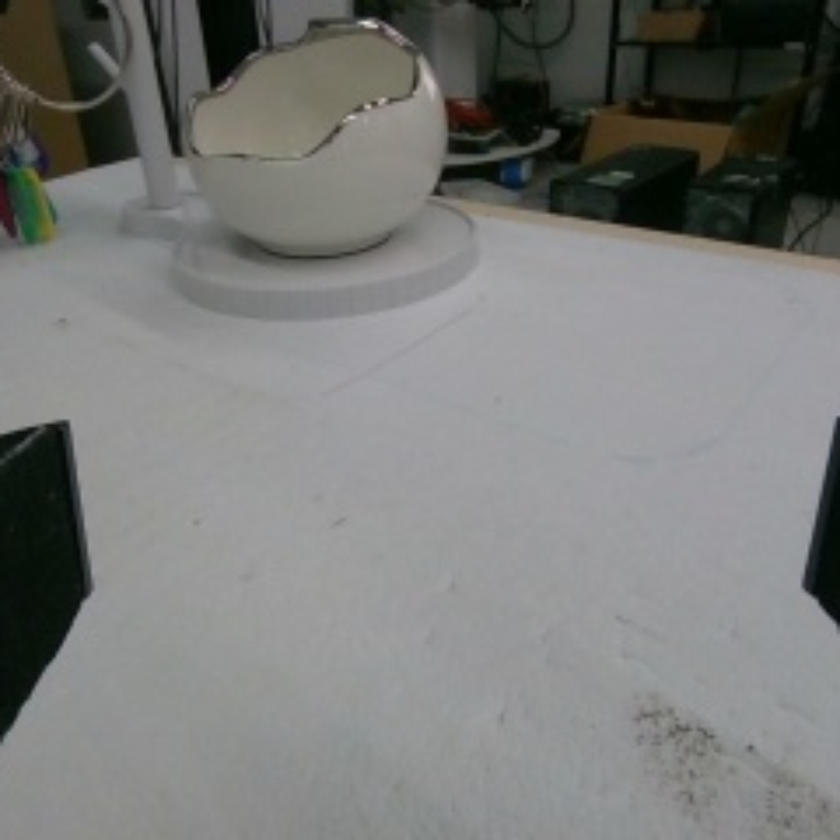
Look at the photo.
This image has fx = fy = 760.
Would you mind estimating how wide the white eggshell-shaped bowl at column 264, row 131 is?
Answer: approximately 12.1 cm
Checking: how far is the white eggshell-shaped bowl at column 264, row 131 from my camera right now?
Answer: approximately 42.7 cm
